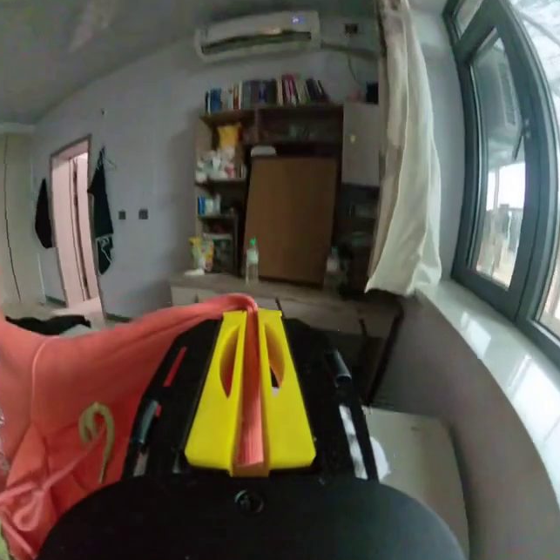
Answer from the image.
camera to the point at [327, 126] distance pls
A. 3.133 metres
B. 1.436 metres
B
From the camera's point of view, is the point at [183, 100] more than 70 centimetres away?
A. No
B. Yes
B
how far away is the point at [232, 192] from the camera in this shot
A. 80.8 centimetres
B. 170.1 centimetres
B
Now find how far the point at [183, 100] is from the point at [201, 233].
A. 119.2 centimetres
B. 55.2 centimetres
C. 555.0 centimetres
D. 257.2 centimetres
A
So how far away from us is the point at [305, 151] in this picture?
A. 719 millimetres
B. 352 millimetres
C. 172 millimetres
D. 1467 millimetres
D
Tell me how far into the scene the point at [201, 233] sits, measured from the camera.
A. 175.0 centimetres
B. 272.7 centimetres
A
